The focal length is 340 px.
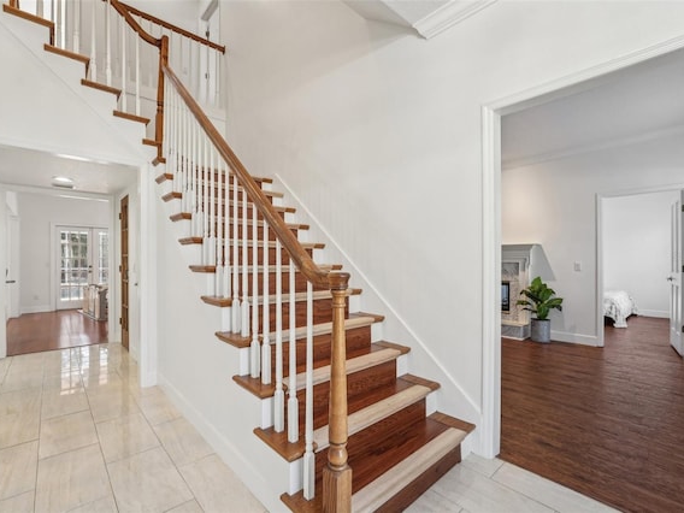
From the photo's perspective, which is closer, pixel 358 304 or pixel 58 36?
pixel 358 304

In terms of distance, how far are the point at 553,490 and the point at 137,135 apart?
3.90 m

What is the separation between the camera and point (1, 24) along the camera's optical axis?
241 centimetres

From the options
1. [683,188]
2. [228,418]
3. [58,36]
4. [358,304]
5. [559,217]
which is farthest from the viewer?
[559,217]

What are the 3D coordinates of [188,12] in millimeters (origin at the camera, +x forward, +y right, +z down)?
(5457, -2508, -3971)

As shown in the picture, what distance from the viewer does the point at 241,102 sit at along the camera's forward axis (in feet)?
14.5

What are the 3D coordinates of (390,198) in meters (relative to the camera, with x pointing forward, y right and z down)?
(2.62, 0.37, -0.45)

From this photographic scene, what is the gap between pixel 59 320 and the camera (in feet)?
20.9

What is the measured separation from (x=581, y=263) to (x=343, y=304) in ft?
16.2

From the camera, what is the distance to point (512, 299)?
5.27 metres

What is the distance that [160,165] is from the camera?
3.03 meters

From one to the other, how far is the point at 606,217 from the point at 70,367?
1030 centimetres

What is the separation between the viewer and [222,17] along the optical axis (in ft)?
15.8

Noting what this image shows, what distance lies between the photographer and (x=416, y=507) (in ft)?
5.33

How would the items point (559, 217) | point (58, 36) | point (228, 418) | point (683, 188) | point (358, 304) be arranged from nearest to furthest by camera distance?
point (228, 418) → point (358, 304) → point (58, 36) → point (683, 188) → point (559, 217)

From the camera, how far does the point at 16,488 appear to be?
5.44ft

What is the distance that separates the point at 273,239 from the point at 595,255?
14.7ft

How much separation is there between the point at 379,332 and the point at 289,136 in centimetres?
233

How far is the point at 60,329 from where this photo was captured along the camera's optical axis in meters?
5.52

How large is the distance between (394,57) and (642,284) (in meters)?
7.97

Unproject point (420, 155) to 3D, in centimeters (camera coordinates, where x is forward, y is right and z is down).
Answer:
(243, 55, -71)

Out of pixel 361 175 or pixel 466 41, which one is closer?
pixel 466 41

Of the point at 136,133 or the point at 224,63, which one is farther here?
the point at 224,63
